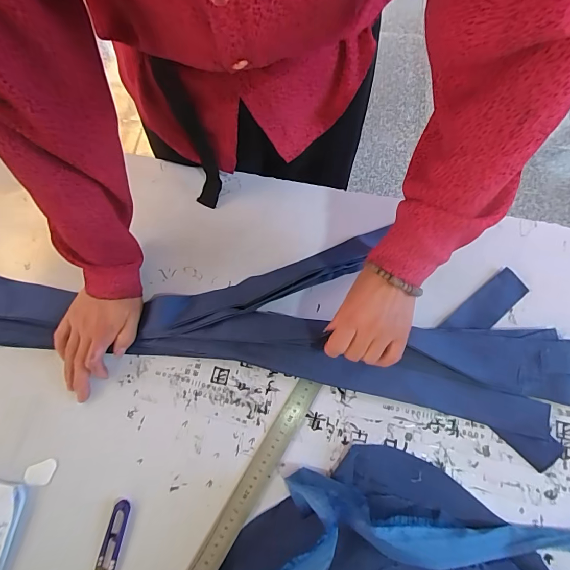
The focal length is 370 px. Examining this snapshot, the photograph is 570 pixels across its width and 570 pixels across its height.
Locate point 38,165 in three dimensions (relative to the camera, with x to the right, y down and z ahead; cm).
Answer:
(-22.3, -10.8, 33.2)

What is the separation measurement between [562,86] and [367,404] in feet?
1.209

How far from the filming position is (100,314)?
470 millimetres

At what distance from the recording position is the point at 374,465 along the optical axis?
442 millimetres

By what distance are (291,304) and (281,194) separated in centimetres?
17.5

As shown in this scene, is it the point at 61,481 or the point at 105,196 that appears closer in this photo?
the point at 105,196

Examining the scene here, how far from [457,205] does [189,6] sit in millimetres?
263

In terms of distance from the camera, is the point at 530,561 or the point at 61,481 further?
the point at 61,481

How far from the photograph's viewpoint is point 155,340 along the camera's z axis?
1.570 ft

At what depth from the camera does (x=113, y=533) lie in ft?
1.394

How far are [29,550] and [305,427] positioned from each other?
0.344m

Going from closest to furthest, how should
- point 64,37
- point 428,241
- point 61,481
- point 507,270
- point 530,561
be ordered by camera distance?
point 64,37
point 428,241
point 530,561
point 61,481
point 507,270

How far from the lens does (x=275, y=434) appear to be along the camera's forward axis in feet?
1.497

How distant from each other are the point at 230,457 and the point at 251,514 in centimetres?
6.5

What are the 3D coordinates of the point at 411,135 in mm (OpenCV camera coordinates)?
(516, -610, 1503)

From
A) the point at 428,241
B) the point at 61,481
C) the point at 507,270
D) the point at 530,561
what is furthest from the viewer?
the point at 507,270

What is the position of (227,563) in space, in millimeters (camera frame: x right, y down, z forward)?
(-64, 311, 411)

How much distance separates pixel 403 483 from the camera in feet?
1.419

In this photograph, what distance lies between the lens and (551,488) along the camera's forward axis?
43.0 cm

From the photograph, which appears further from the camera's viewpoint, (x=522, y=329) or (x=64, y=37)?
(x=522, y=329)

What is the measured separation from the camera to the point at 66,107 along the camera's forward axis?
11.78 inches

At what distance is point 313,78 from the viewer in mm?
428

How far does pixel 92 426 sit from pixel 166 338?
145 millimetres
